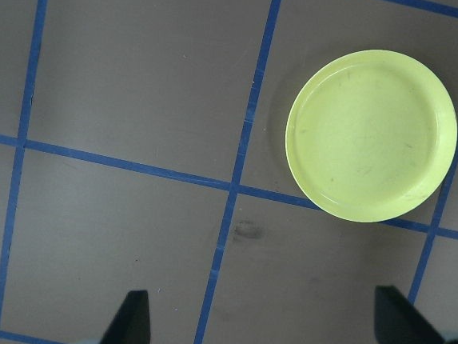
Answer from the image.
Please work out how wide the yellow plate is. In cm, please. approximately 18.4 cm
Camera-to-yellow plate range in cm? approximately 40.6 cm
